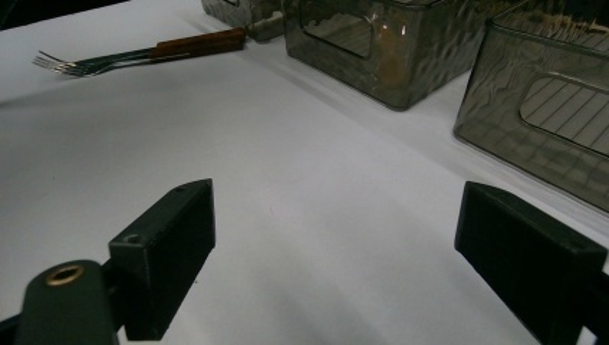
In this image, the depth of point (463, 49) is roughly 0.249m.
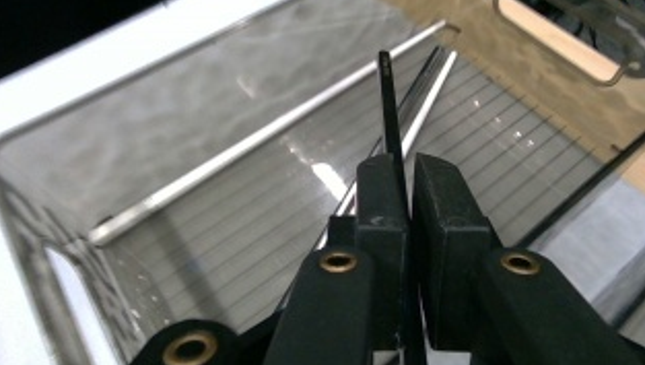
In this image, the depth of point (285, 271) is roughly 0.222m.
